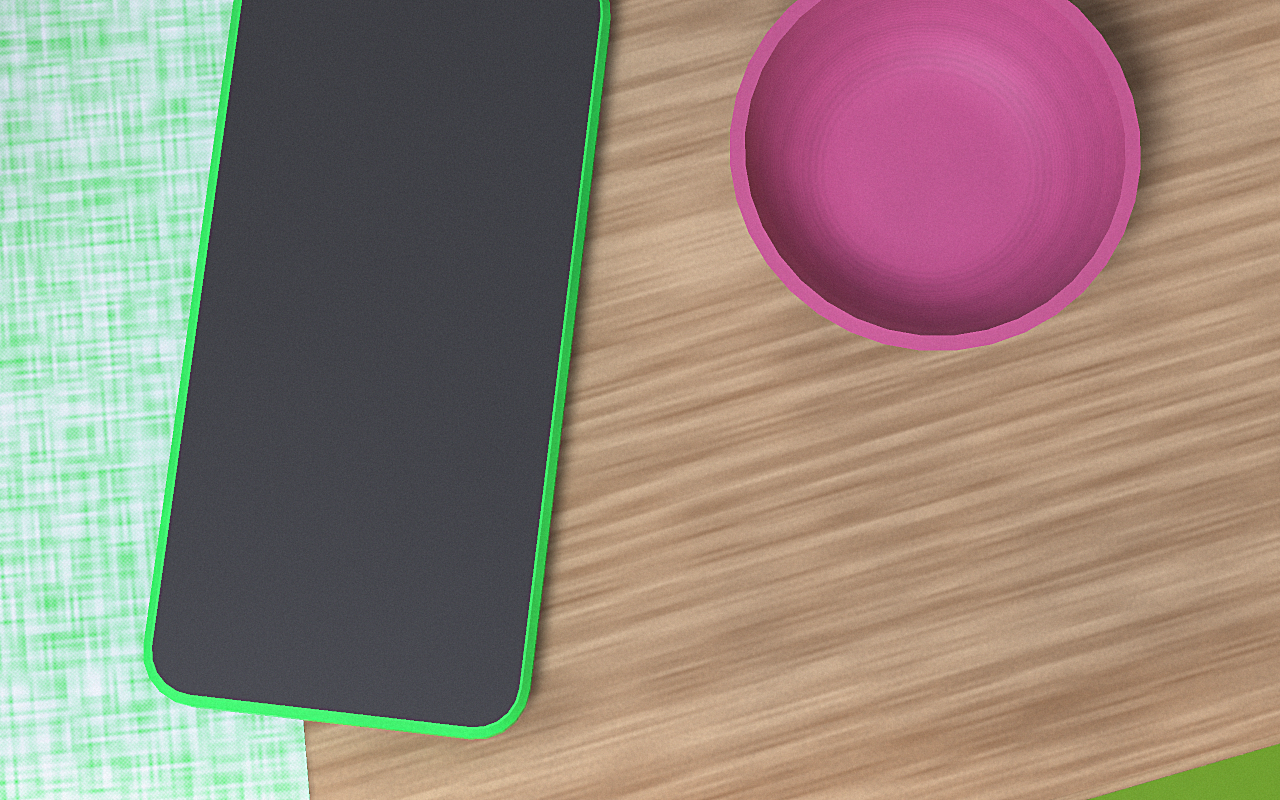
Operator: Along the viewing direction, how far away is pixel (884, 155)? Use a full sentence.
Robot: The range from the camera to pixel (884, 155) is 666 mm.
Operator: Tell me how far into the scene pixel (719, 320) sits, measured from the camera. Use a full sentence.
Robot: Measured from the camera, pixel (719, 320) is 664 mm away.
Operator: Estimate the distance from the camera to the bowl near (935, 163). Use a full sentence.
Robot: From the viewpoint of this photo, the bowl near (935, 163) is 665 mm away.
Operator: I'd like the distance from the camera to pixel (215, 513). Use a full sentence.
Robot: Pixel (215, 513) is at a depth of 648 mm.
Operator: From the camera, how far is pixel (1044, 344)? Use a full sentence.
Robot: The camera is separated from pixel (1044, 344) by 663 mm.
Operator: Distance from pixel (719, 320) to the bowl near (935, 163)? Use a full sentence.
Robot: The 3D distance between the bowl near (935, 163) and pixel (719, 320) comes to 54 mm.
